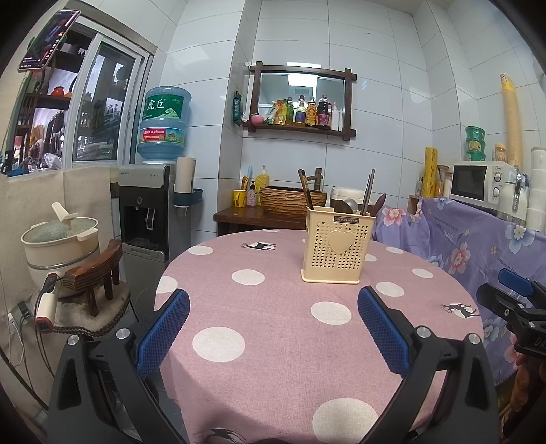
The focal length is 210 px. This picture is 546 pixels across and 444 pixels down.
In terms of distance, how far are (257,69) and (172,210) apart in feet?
3.884

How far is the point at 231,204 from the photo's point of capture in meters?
1.329

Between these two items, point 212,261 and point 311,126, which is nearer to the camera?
point 212,261

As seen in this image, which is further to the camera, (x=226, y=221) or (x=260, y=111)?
(x=260, y=111)

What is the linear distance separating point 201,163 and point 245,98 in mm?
631

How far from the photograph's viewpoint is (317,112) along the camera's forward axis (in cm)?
120.8

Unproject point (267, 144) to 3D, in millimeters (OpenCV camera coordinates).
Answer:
(-42, -590, 1388)

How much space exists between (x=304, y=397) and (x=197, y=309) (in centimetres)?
21.7

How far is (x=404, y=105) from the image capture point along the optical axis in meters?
1.174

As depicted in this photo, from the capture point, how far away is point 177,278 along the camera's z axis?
398 mm

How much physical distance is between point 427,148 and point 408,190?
375 mm

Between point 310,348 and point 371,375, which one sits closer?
point 371,375

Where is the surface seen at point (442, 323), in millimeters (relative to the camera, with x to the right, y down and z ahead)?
(317, 177, 268)

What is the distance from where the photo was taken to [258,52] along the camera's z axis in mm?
1202

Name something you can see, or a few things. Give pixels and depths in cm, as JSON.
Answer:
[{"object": "round desk", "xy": [273, 328], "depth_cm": 28.7}]

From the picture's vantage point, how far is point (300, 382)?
0.192m

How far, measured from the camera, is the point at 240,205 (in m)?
1.319

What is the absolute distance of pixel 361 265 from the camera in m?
0.427
